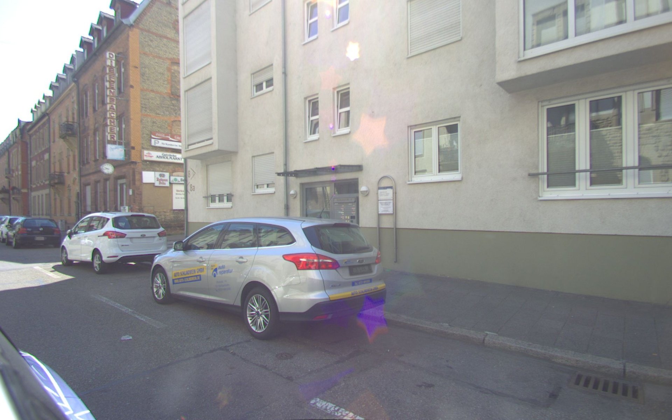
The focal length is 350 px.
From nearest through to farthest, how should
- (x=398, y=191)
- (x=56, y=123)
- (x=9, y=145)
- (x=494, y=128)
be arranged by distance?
(x=494, y=128), (x=398, y=191), (x=56, y=123), (x=9, y=145)

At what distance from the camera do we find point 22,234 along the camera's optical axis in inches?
620

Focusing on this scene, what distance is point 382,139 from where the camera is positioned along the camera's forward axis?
8.28m

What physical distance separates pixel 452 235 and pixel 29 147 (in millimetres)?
60366

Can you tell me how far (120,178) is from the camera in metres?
19.7

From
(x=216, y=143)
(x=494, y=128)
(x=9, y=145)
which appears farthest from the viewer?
(x=9, y=145)

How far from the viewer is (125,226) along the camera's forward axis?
9.38 m

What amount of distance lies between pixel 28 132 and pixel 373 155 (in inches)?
2031

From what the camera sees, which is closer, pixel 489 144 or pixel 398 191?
pixel 489 144

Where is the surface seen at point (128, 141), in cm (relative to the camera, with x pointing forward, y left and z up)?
(2013, 1169, 375)

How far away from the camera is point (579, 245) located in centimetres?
573

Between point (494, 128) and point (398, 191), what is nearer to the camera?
point (494, 128)

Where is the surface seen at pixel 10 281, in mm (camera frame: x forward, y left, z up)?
(7934, 7284, -1611)

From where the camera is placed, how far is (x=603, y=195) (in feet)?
18.2

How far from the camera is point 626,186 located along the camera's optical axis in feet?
17.8

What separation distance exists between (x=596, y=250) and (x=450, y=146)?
313cm

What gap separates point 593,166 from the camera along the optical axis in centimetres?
570

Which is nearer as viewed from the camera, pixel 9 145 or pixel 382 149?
pixel 382 149

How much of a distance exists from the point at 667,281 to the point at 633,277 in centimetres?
37

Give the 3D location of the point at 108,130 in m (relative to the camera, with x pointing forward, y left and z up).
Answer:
(22.67, 14.42, 4.92)

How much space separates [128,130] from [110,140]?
115 centimetres

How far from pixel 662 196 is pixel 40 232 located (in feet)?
70.1

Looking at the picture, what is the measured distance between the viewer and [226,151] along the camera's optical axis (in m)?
12.1
